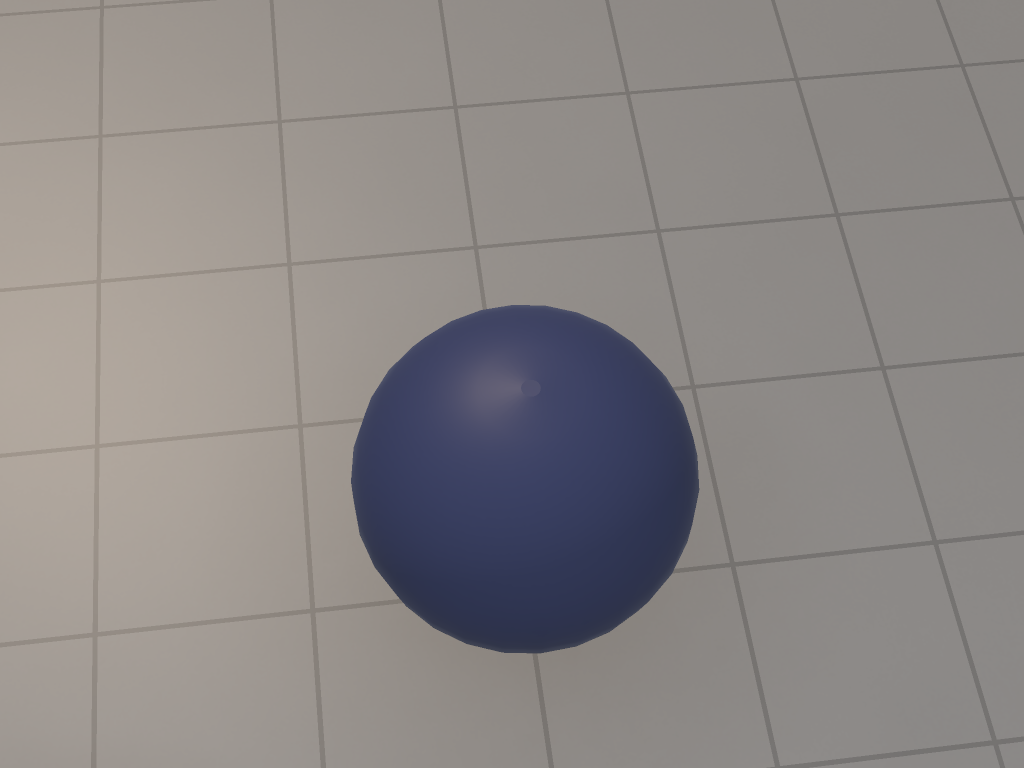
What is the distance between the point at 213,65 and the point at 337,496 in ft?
0.362

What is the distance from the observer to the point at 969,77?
341 millimetres

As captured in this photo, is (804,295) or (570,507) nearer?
(570,507)

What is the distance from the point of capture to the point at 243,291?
12.08 inches

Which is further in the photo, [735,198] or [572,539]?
[735,198]

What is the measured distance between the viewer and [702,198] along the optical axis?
1.056 feet

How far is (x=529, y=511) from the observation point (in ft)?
0.742

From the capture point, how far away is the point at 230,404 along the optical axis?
293mm

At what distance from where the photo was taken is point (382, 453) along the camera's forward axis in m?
0.237

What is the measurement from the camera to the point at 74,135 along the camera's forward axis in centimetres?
32.7

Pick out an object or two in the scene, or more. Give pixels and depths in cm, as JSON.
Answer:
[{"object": "ball", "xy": [525, 479], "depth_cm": 22.6}]

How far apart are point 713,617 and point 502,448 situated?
0.067 metres

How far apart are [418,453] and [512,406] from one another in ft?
0.052

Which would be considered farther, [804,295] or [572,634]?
[804,295]

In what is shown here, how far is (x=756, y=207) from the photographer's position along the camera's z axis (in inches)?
12.64

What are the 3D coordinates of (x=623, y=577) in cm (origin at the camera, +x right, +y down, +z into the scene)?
(1.7, 2.9, 23.4)

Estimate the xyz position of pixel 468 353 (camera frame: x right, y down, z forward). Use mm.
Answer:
(-7, -5, 236)
